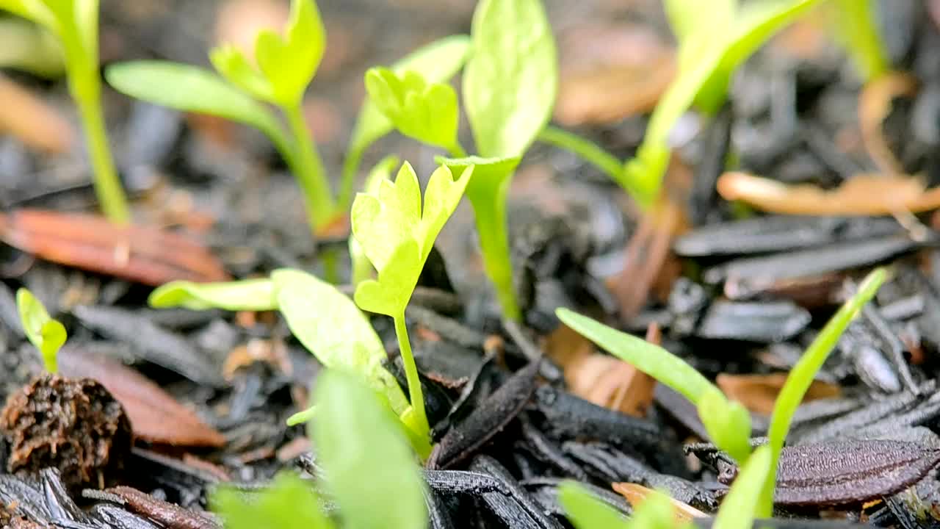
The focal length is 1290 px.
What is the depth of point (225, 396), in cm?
13.1
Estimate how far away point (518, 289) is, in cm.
13.1
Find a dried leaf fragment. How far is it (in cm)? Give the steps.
Pixel: (142, 401)
Edge pixels: (63, 350), (219, 446)
Span in the image = sqrt((219 - 63)^2 + (446 - 350)^2) = 183 px
Actual span ≈ 1.8 cm
Depth = focal length * actual span / span in the image = 1290 * 1.8 / 183 = 12.7 cm
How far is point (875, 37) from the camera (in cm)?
16.6
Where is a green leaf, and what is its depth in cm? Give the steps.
Pixel: (808, 374)
Edge pixels: (759, 513), (876, 268)
Span in the image = sqrt((876 - 759)^2 + (513 - 268)^2) = 272 px
Actual span ≈ 1.9 cm
Depth = focal length * actual span / span in the image = 1290 * 1.9 / 272 = 9.0 cm
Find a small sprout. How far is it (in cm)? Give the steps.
Pixel: (402, 250)
Edge pixels: (408, 164), (419, 429)
Span in the image = sqrt((419 - 408)^2 + (429 - 164)^2) = 265 px
Actual span ≈ 2.1 cm
Depth = focal length * actual span / span in the image = 1290 * 2.1 / 265 = 10.2 cm
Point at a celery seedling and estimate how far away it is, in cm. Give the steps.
Pixel: (309, 328)
Edge pixels: (168, 283), (425, 427)
Span in the image = sqrt((425 - 168)^2 + (427 - 283)^2) = 295 px
Actual span ≈ 2.5 cm
Depth = focal length * actual span / span in the image = 1290 * 2.5 / 295 = 10.9 cm
